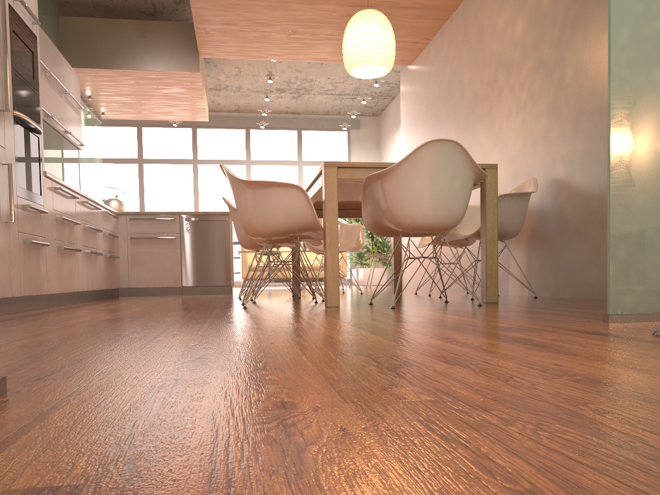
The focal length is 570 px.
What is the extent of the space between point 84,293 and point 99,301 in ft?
0.72

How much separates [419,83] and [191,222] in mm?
3181

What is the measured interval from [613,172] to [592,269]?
1.88m

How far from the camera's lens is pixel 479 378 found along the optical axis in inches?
36.6

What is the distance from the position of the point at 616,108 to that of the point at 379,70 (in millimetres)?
3076

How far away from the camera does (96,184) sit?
8.39 meters

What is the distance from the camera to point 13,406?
77 cm

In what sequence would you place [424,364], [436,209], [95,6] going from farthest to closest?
1. [95,6]
2. [436,209]
3. [424,364]

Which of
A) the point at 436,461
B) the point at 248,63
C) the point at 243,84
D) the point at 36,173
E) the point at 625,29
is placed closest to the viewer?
the point at 436,461

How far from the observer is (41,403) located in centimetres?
79

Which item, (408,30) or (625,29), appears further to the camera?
(408,30)

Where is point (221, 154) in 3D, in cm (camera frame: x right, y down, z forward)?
(-212, -179, 1138)

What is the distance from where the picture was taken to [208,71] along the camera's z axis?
30.3ft

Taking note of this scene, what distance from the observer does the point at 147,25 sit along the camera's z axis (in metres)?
6.95

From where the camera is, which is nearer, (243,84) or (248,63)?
(248,63)

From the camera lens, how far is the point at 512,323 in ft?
6.47

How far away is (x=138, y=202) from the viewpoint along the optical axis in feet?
36.3

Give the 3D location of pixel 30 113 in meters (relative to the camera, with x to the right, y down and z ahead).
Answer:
(-1.84, -0.82, 3.60)

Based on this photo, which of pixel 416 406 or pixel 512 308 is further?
pixel 512 308

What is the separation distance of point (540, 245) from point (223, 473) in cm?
412

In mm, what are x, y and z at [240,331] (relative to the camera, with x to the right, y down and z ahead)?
(-289, 272, 1835)

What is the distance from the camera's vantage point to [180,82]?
7.34m

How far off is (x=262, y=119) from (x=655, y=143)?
397 inches
